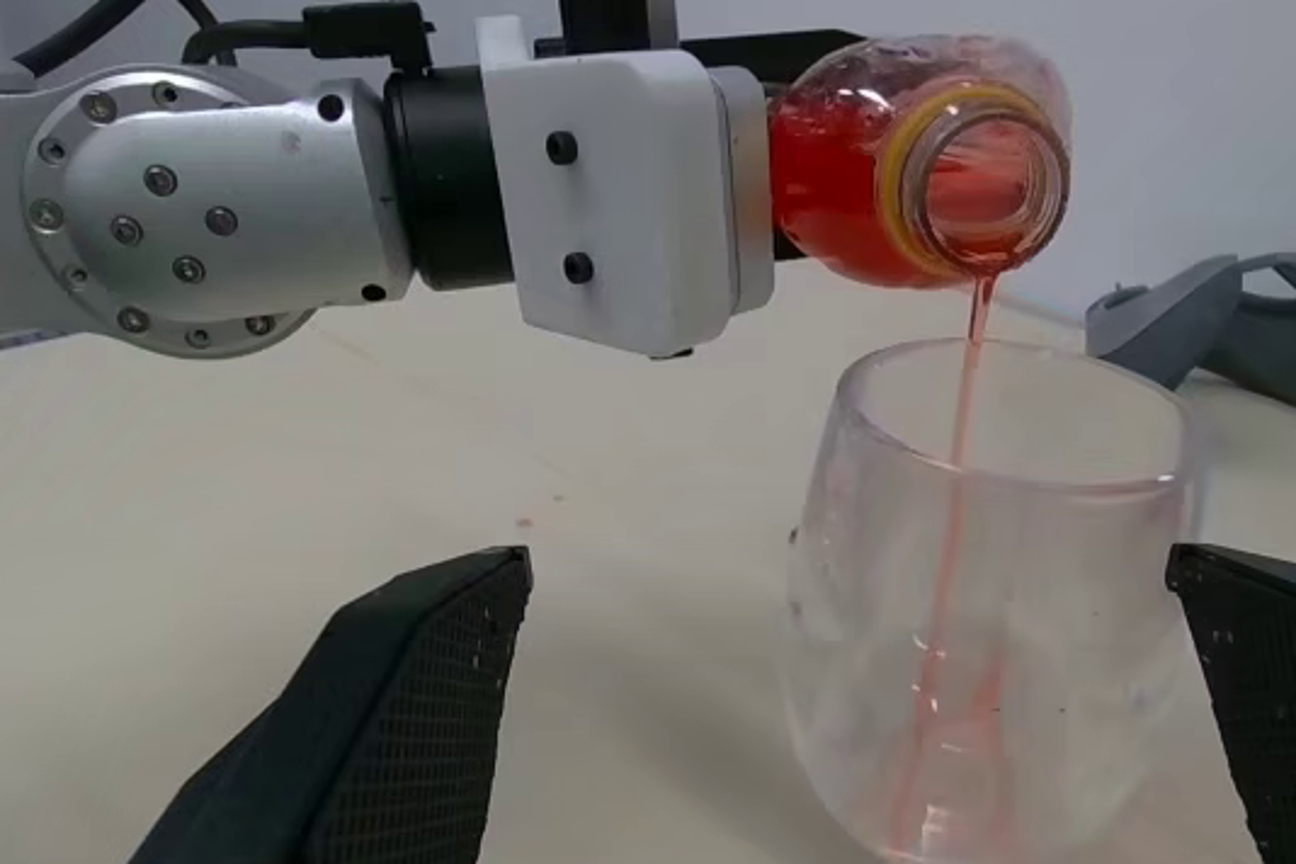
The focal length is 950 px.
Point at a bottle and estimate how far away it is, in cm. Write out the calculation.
Position in the image: (921, 146)
Endpoints: (772, 162), (1069, 162)
Span in the image = 1069 - 772 = 297 px
True span ≈ 4.8 cm
Distance = focal length * true span / span in the image = 950 * 4.8 / 297 = 15.4 cm
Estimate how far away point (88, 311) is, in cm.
17.9
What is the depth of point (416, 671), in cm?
7.2
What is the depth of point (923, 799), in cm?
15.9
